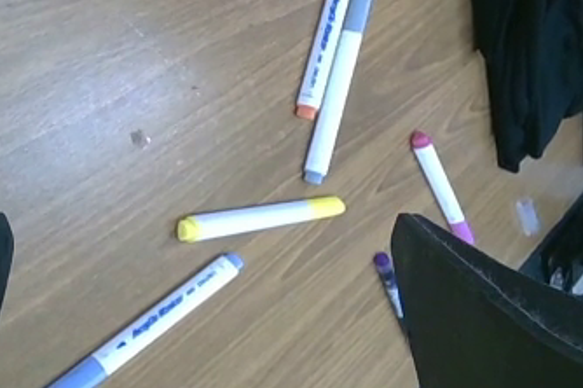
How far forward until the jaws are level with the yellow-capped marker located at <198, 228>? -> 0.106 m.
